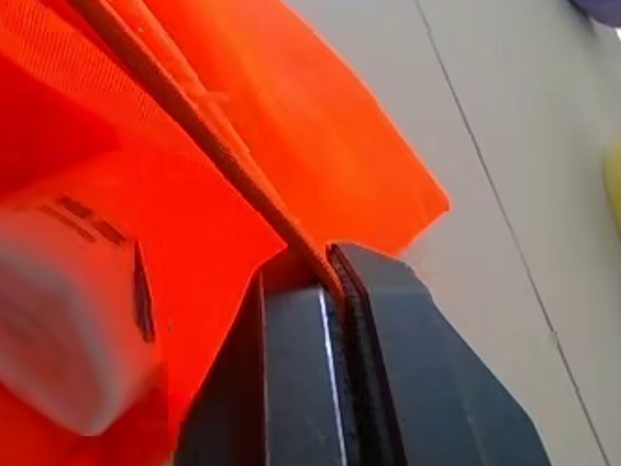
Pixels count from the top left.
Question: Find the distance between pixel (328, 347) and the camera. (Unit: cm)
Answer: 7.0

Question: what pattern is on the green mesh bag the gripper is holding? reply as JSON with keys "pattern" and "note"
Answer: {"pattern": null, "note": "the mesh material at the gripper is orange-red, not green, and has no printed pattern that I can see"}

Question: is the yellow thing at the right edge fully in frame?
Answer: No, it's cut off by the right edge of the image.

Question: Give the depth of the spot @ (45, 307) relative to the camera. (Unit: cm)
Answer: 11.6

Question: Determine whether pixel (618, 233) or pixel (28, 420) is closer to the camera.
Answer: pixel (28, 420)

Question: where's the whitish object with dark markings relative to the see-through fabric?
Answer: behind the fabric, seen through it

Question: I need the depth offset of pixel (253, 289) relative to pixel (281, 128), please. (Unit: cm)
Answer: -13.3

